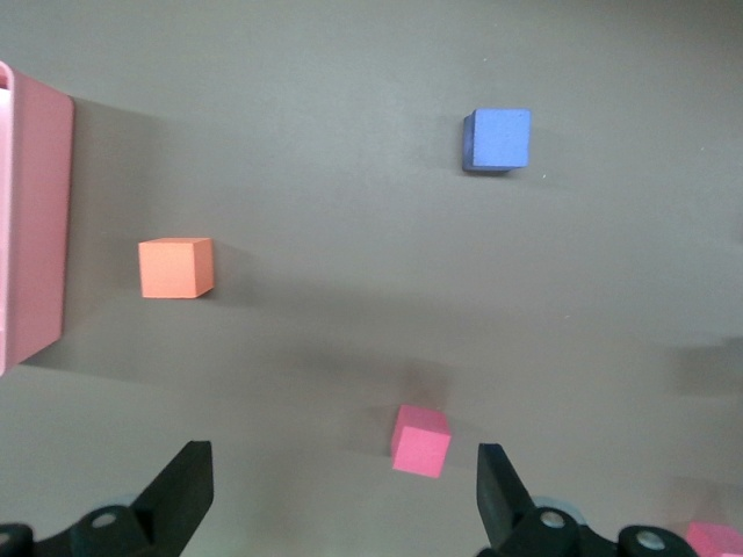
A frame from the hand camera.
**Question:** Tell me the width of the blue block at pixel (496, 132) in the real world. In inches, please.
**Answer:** My estimate is 2.8 inches.

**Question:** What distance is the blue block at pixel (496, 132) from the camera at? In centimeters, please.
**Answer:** Around 47.5 centimeters.

